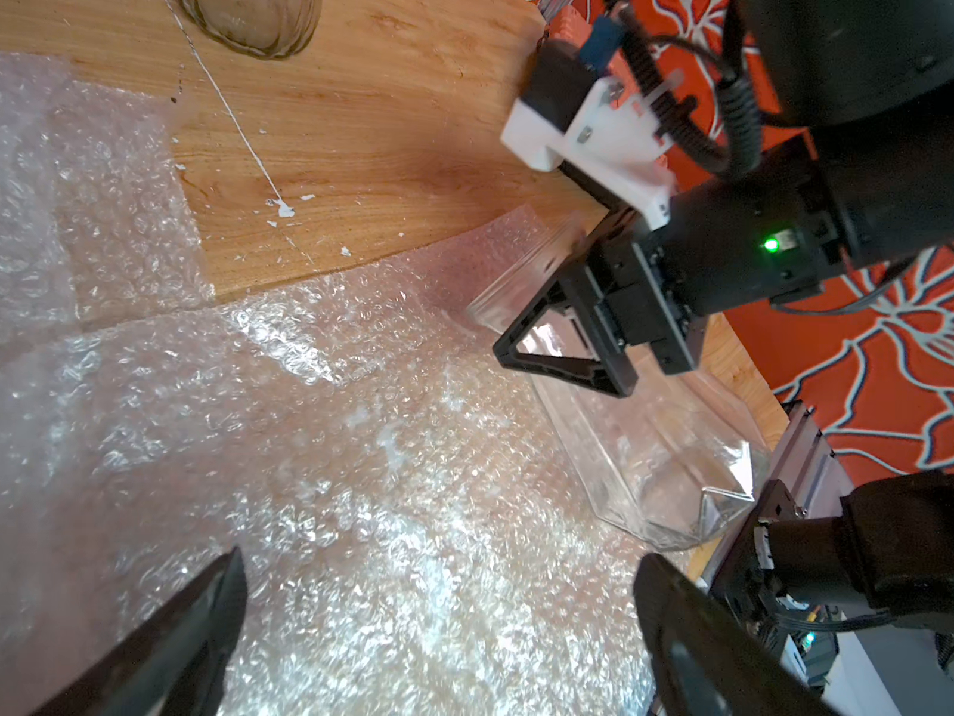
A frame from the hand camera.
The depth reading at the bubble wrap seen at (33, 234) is eighteen centimetres.
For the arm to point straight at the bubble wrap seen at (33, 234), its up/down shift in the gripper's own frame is five centimetres up.
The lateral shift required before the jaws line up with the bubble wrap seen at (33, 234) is eighteen centimetres to the left.
